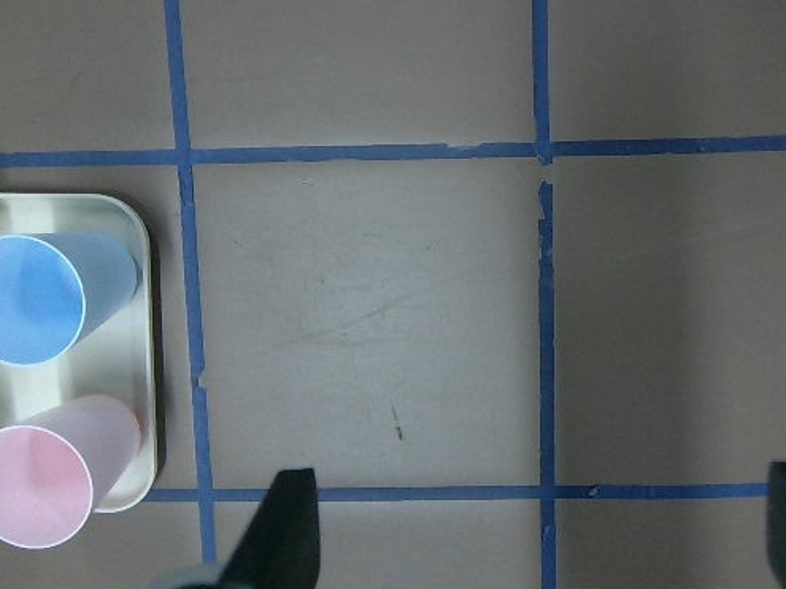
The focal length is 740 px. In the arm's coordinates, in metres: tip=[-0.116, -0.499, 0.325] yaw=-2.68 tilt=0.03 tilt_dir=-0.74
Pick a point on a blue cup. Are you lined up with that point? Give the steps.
Blue cup: at (43, 289)
Where the gripper would land: (509, 260)
Gap right in the image ≈ -0.304 m
Gap up in the image ≈ -0.009 m
Image right, in the arm's axes = (cos(yaw), sin(yaw)) = (cos(-2.68), sin(-2.68)) = (-0.895, -0.445)
Image up, in the arm's axes = (-sin(yaw), cos(yaw)) = (0.445, -0.895)
Move = gap right * image right + gap up * image up = -0.304 * (-0.895, -0.445) + (-0.009) * (0.445, -0.895) = (0.268, 0.143) m
Target = tip + move = (-0.116, -0.499) + (0.268, 0.143) = (0.152, -0.356) m
Distance to move = sqrt(0.268^2 + 0.143^2) = 0.304 m
Lined up (within 0.02 m)? 0.304 >= 0.02, so no
